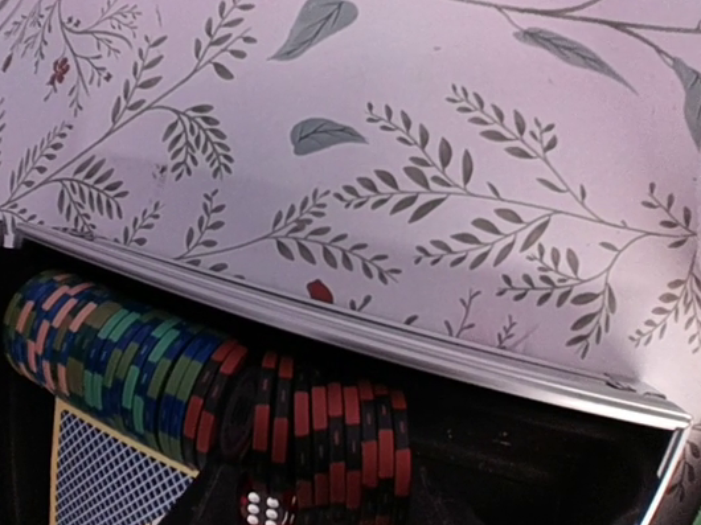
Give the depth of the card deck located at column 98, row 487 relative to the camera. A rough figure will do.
About 12 cm.
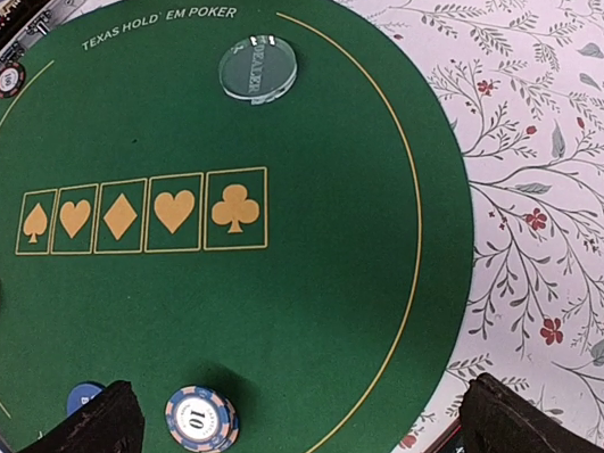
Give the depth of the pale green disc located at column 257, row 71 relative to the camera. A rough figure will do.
About 27 cm.
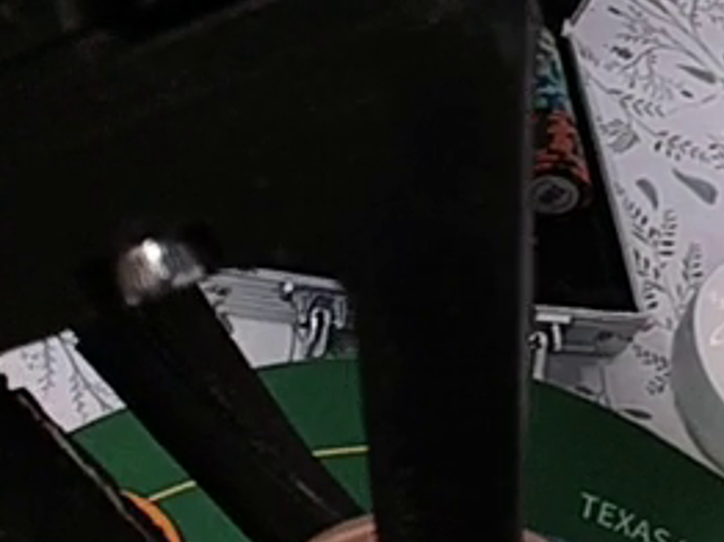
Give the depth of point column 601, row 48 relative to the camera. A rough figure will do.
About 59 cm.
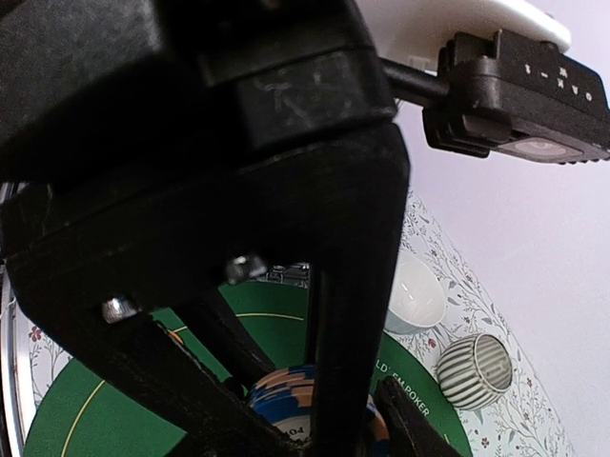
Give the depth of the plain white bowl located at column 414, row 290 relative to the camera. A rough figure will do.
About 42 cm.
